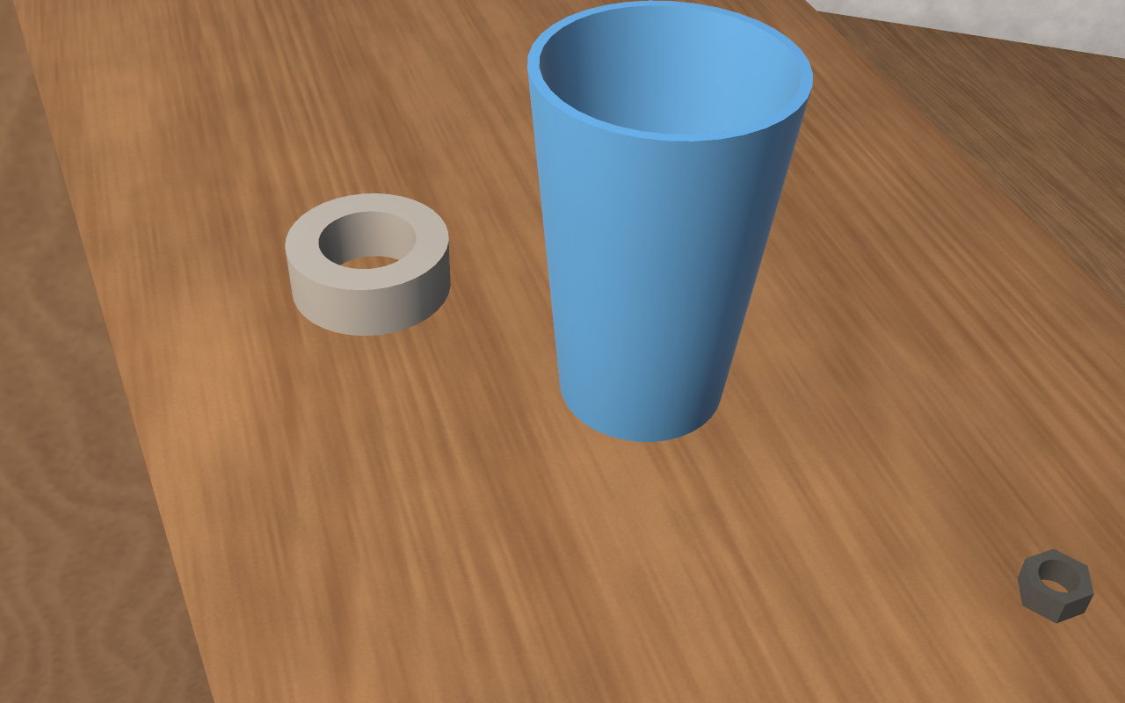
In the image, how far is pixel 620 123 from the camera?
360 mm

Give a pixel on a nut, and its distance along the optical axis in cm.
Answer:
(1059, 574), 33.3 cm

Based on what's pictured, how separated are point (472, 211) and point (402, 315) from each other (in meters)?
0.070

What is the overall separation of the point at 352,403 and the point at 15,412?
0.618ft

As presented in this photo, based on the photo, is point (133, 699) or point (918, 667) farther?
point (918, 667)

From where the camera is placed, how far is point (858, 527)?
1.141 feet

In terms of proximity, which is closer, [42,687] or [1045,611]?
[42,687]

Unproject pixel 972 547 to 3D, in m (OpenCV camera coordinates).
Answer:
(0.113, 0.054, 0.343)

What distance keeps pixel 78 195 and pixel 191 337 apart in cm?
9.8

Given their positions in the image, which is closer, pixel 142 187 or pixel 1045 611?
pixel 1045 611

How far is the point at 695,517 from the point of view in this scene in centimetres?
34.9

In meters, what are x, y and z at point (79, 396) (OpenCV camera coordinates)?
(-0.076, 0.007, 0.197)

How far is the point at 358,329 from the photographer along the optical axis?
0.402m

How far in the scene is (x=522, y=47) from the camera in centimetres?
55.2

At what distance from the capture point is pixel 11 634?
0.220 metres

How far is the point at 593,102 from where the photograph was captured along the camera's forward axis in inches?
13.84

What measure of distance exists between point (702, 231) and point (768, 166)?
2.3cm

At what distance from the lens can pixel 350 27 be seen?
56.2cm
